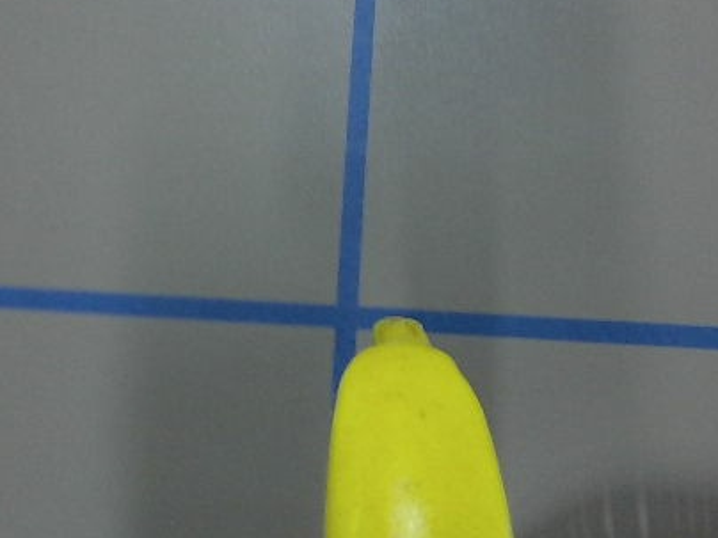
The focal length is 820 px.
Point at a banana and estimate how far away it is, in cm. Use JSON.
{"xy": [416, 515], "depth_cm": 13.6}
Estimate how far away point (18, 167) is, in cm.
38.3
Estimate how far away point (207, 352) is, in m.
0.364
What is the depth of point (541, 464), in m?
0.348
